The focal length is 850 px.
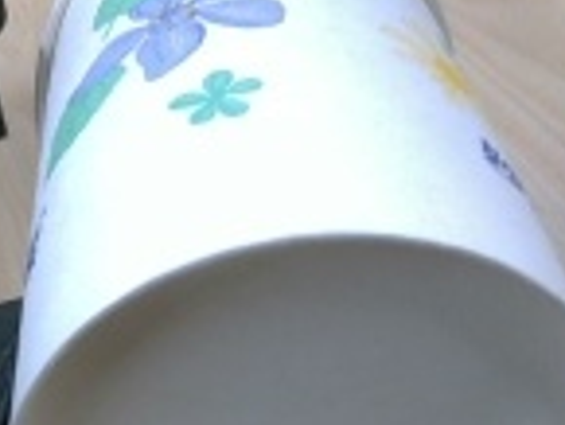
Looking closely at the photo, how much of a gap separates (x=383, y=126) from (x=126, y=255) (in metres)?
0.020

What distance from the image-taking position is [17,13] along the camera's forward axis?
411 millimetres

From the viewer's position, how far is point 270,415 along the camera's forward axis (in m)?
0.059

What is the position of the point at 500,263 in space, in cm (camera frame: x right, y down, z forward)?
(1.4, 0.3, 5.5)

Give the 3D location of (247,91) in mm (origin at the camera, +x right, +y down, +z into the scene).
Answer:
(-3, -9, 64)

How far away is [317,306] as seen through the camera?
5.5cm

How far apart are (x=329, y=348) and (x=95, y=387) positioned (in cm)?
1.6

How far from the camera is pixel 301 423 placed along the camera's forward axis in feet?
0.195

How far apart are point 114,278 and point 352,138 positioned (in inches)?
0.74

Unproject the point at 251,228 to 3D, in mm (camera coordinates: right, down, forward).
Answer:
(-2, 1, 53)

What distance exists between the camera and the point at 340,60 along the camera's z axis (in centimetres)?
6.9

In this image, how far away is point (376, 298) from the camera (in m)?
0.055

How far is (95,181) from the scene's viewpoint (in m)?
0.064

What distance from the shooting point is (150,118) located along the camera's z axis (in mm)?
65

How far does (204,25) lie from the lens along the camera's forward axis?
2.93 inches

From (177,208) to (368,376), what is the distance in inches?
0.69
